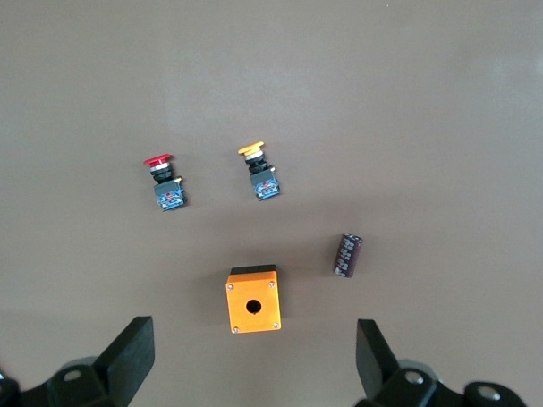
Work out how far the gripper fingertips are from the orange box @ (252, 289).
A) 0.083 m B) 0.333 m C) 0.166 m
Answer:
B
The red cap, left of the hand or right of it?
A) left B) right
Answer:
A
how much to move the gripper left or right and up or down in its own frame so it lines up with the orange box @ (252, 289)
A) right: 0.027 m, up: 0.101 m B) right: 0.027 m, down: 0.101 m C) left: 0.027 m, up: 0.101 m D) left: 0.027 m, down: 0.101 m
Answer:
D
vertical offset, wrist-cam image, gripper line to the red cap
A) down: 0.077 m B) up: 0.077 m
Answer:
B
